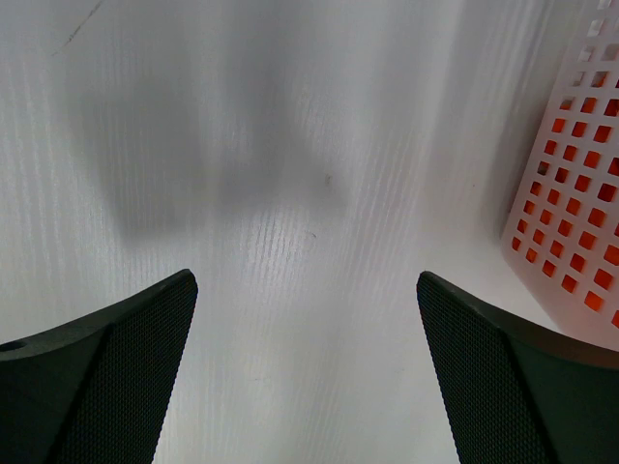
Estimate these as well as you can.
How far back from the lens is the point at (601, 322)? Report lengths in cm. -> 14.7
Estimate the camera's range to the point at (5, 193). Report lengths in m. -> 0.144
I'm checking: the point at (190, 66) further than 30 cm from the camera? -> No
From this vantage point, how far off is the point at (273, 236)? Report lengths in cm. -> 18.4
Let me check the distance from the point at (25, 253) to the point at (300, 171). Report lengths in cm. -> 12.0
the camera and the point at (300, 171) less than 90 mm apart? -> No
